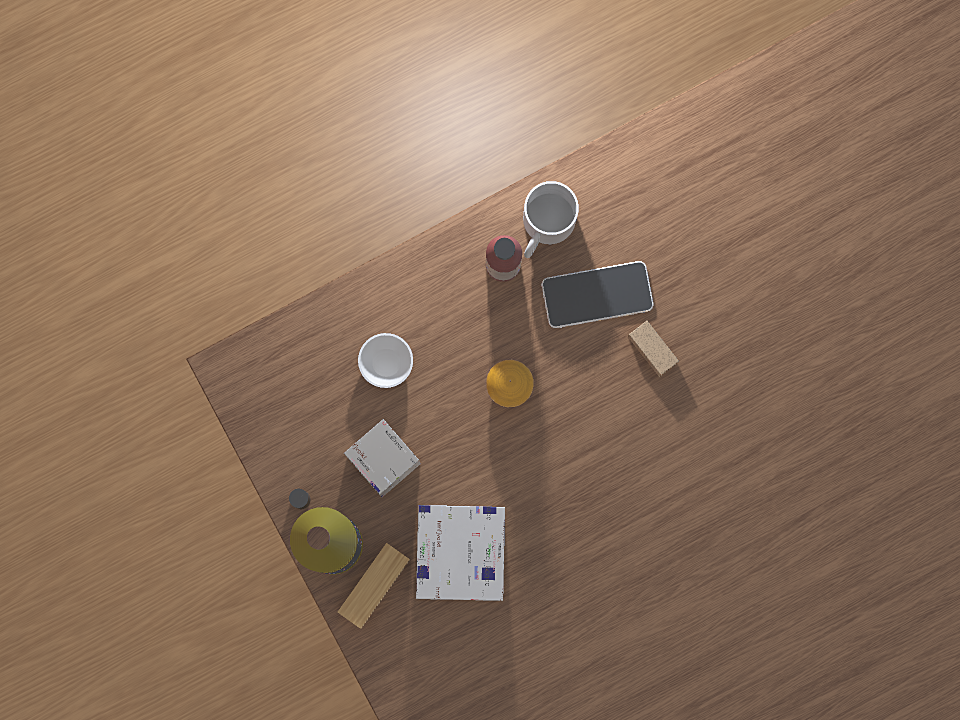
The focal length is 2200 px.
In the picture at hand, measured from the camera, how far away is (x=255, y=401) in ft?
10.65

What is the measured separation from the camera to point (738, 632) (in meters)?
3.21

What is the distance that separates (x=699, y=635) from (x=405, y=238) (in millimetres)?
1019

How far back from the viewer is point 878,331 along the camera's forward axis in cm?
326.1

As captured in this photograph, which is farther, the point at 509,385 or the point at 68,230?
the point at 68,230

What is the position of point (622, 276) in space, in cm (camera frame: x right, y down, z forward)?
(21.1, -12.4, 326.1)

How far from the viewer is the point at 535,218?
3.27 metres

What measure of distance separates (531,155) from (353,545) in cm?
113.0

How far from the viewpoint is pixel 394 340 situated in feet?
10.62

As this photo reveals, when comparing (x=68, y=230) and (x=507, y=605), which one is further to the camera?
(x=68, y=230)

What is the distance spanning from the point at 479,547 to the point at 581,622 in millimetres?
200

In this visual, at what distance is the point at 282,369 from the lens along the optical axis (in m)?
3.25

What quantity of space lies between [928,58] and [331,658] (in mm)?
1432

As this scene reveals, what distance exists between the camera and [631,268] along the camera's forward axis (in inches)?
128.44

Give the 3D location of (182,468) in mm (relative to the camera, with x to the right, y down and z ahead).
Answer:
(-519, 189, 3838)

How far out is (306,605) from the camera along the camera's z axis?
3812 millimetres
